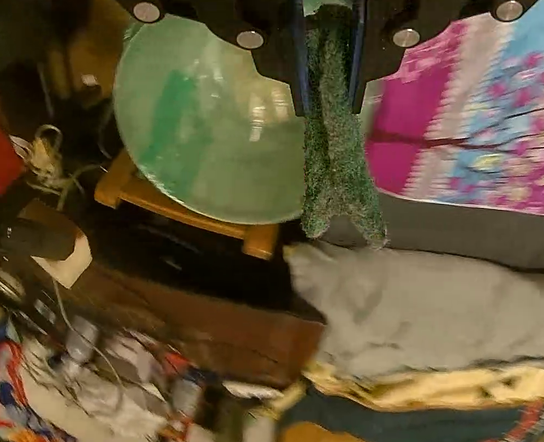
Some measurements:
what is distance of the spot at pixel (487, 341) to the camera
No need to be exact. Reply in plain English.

That's 44 centimeters.

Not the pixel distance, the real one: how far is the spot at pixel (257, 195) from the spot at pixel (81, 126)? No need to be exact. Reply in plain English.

The distance is about 64 centimeters.

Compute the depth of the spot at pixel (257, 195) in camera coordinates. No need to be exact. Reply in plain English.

Estimated at 39 centimeters.

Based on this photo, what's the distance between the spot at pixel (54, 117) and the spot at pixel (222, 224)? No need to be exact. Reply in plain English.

Estimated: 71 centimeters.

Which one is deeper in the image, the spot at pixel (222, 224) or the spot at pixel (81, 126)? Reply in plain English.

The spot at pixel (81, 126), I'd say.

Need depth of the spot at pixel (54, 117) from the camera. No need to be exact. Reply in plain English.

Roughly 77 centimeters.

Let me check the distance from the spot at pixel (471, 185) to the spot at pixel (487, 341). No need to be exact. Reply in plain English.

Around 29 centimeters, point to point.

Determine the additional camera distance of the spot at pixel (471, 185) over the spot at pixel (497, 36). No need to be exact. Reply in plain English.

The spot at pixel (471, 185) is 13 centimeters farther back.

